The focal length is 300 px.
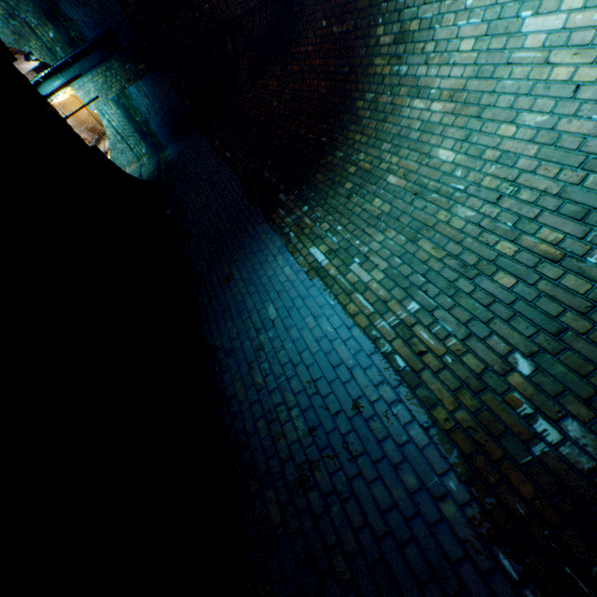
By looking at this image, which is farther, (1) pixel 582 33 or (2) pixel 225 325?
(2) pixel 225 325

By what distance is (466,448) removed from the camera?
5.45ft

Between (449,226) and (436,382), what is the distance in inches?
52.5

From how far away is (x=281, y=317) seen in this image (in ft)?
9.63

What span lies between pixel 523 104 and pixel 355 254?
167 cm

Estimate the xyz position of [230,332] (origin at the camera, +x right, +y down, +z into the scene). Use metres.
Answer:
(-0.71, 0.36, 3.12)

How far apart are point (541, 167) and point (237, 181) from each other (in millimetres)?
4769

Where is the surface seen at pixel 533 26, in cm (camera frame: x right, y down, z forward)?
(167, -194, 213)

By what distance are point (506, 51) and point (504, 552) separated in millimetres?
3282

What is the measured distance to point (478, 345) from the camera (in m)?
1.93

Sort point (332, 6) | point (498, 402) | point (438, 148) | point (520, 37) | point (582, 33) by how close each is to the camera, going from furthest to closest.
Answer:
point (332, 6)
point (438, 148)
point (520, 37)
point (582, 33)
point (498, 402)

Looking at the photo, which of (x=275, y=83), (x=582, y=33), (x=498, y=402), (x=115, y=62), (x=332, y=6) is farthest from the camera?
(x=115, y=62)

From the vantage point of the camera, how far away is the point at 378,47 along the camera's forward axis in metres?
3.58

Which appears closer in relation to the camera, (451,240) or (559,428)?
(559,428)

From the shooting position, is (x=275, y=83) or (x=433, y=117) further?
(x=275, y=83)

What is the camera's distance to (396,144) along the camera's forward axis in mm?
3252

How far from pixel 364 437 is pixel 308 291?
1.47 meters

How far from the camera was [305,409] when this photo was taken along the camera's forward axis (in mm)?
2229

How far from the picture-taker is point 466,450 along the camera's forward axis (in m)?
1.66

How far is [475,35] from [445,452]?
326cm

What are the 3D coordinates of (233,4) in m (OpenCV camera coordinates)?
(-1.63, -7.40, 7.50)

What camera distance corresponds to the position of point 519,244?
2.07 metres

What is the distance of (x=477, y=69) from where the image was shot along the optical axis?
252 centimetres
